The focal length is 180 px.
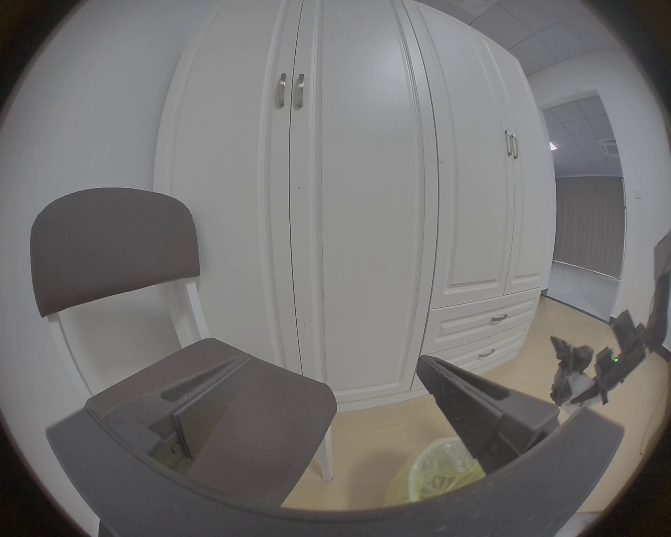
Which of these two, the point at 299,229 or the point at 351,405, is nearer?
the point at 299,229

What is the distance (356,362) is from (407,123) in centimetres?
71.2

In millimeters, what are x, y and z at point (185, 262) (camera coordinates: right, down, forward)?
(-344, -17, 343)

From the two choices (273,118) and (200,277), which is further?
(200,277)

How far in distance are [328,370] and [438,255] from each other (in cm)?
48.6

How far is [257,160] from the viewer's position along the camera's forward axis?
36.9 centimetres

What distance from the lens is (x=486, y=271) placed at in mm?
525

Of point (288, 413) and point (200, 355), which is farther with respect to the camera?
point (200, 355)

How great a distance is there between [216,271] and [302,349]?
1.045ft

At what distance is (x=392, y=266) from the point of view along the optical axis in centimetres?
47.1

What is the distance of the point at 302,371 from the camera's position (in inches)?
20.37

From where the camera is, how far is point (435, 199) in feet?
1.454

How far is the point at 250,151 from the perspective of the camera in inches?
14.21

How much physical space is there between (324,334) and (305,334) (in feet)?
0.170

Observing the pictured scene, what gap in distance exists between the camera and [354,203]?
42.3 cm

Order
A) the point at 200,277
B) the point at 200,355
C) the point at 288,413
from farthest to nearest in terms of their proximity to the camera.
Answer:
1. the point at 200,277
2. the point at 200,355
3. the point at 288,413

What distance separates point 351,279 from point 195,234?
40.5cm

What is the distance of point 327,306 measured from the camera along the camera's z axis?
0.474 m

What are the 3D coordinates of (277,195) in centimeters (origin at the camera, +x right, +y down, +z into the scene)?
(-13.4, -17.2, 39.6)

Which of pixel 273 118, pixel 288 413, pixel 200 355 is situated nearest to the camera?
pixel 288 413

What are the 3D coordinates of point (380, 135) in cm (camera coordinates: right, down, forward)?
(11.6, -33.9, 38.8)

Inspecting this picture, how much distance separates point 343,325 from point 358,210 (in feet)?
1.014

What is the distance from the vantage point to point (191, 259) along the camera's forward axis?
35.7cm
